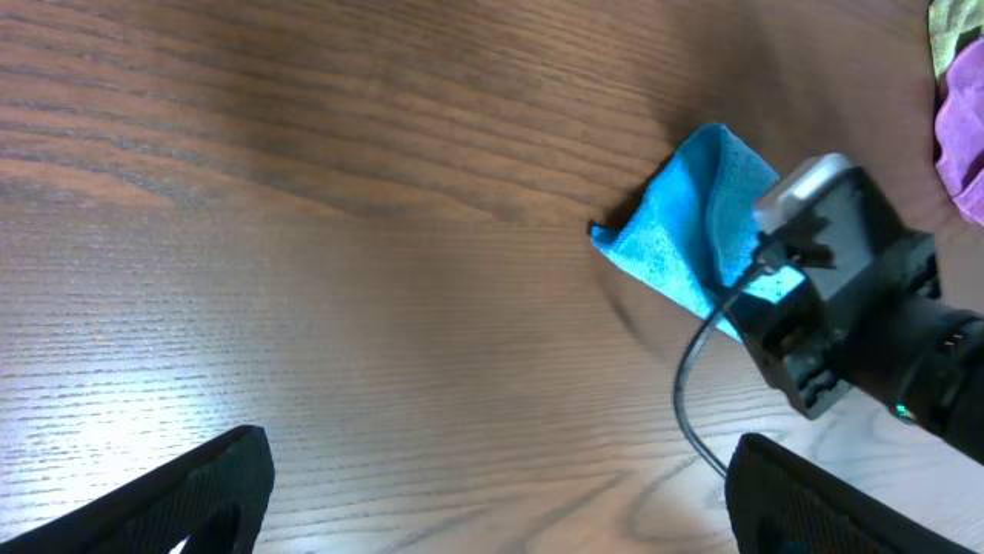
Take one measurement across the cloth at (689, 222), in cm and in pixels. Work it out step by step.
Physical size ≈ 12.4 cm
Endpoints: (641, 281), (751, 149)
Size in the image = √((751 − 641)² + (281 − 149)²) = 172 px
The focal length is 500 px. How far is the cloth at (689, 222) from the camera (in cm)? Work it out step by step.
Depth = focal length × physical size ÷ size in the image = 500 × 12.4 ÷ 172 = 36.0 cm
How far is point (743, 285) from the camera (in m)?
0.26
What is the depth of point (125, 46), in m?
0.21
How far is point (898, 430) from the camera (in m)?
0.55
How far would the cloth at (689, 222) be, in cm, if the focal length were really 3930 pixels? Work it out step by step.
Depth = focal length × physical size ÷ size in the image = 3930 × 12.4 ÷ 172 = 283.3 cm
